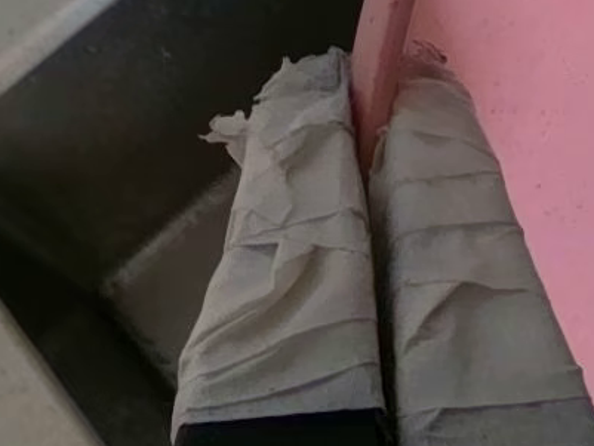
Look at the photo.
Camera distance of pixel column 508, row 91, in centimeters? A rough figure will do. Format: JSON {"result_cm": 15}
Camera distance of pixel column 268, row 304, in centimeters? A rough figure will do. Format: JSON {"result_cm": 9}
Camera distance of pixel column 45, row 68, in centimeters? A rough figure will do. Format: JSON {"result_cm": 51}
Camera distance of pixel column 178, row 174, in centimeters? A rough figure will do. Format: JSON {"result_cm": 65}
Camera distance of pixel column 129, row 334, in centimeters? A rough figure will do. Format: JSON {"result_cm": 66}
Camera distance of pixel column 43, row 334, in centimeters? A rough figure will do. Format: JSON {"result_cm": 47}
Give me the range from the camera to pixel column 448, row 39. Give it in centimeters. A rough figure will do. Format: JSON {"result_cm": 14}
